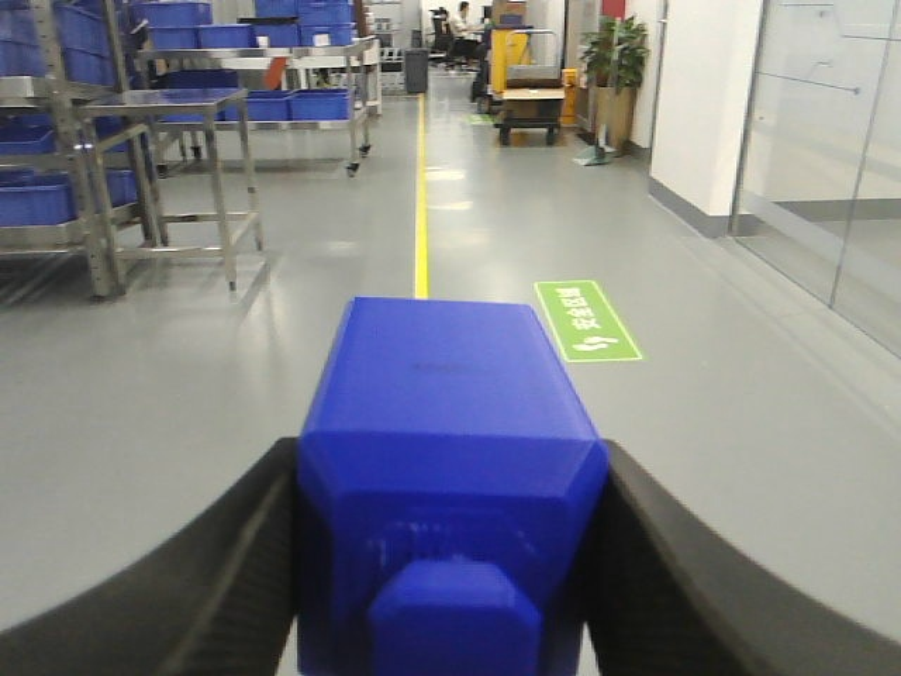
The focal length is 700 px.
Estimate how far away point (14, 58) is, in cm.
251.2
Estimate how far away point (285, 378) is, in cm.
227.5
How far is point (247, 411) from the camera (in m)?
2.08
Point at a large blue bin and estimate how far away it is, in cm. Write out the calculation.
Location: (452, 449)
Edge pixels: (300, 487), (600, 487)
Size in pixels = 600 − 300 = 300 px
Physical size ≈ 4.6 cm
Distance from the camera = focal length × physical size / size in pixels = 700 × 4.6 / 300 = 10.7 cm
